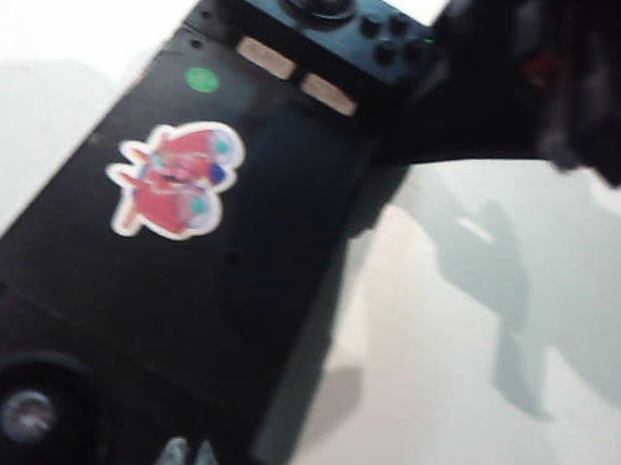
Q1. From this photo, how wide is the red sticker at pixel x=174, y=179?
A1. About 0.034 meters.

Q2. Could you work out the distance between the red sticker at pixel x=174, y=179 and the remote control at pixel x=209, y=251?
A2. Approximately 0.024 meters.

